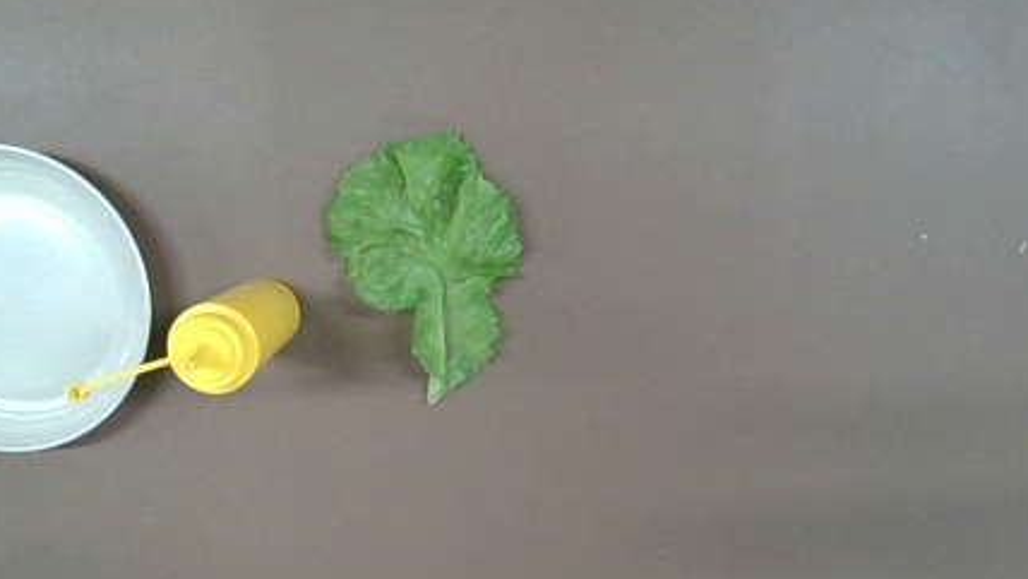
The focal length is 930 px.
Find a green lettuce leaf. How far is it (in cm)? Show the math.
Location: (423, 234)
Endpoints: (372, 156), (496, 340)
Apparent span = √((496 - 372)² + (340 - 156)²) = 222 px
Actual span ≈ 14.1 cm
Distance = focal length × actual span / apparent span = 930 × 14.1 / 222 = 59.1 cm
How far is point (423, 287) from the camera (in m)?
0.592
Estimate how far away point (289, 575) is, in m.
0.654
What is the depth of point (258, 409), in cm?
63.0
